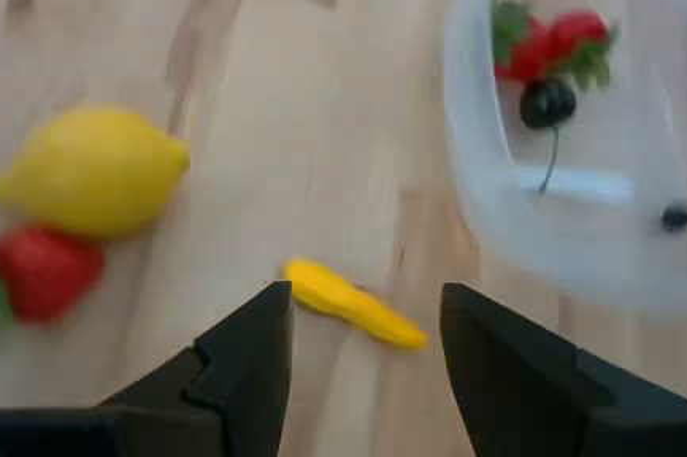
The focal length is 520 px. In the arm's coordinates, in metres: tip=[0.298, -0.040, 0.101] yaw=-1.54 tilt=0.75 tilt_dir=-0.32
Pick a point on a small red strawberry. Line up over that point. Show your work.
Small red strawberry: at (42, 272)
Where the gripper would land: (271, 345)
Offset right in the image ≈ -0.082 m
Offset up in the image ≈ 0.022 m
Image right, in the arm's axes = (cos(yaw), sin(yaw)) = (cos(-1.54), sin(-1.54)) = (0.031, -1.000)
Image up, in the arm's axes = (-sin(yaw), cos(yaw)) = (1.000, 0.031)
Move = offset right × image right + offset up × image up = -0.082 × (0.031, -1.000) + 0.022 × (1.000, 0.031) = (0.019, 0.083) m
New position = tip + move = (0.298, -0.040) + (0.019, 0.083) = (0.317, 0.043) m
Length of the move = √(0.019² + 0.083²) = 0.085 m
Lined up before moving (within 0.02 m)? 0.085 ≥ 0.02, so no
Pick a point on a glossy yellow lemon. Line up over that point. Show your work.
Glossy yellow lemon: at (95, 170)
Where the gripper would land: (271, 345)
Offset right in the image ≈ -0.068 m
Offset up in the image ≈ 0.054 m
Image right, in the arm's axes = (cos(yaw), sin(yaw)) = (cos(-1.54), sin(-1.54)) = (0.031, -1.000)
Image up, in the arm's axes = (-sin(yaw), cos(yaw)) = (1.000, 0.031)
Move = offset right × image right + offset up × image up = -0.068 × (0.031, -1.000) + 0.054 × (1.000, 0.031) = (0.052, 0.070) m
New position = tip + move = (0.298, -0.040) + (0.052, 0.070) = (0.350, 0.030) m
Length of the move = √(0.052² + 0.070²) = 0.087 m
Lined up before moving (within 0.02 m)? 0.087 ≥ 0.02, so no
